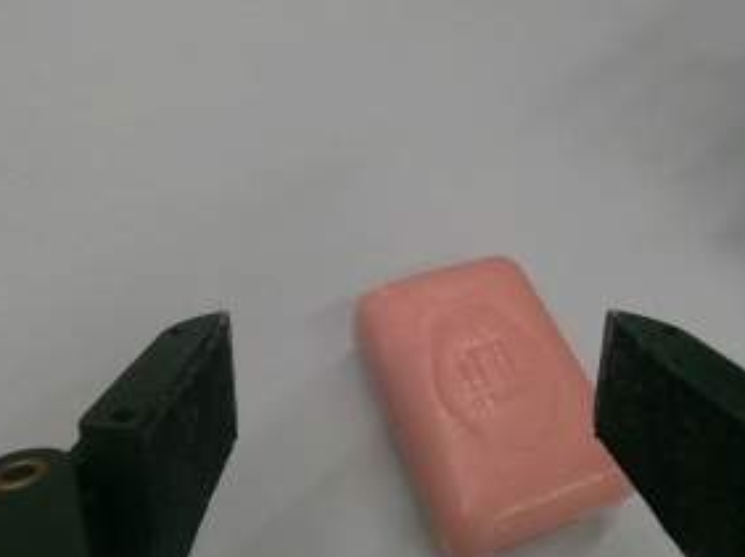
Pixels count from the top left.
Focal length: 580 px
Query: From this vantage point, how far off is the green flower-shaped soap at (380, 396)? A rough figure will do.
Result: No green flower-shaped soap in view, so I can't say.
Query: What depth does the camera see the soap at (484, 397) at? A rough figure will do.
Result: 14 cm.
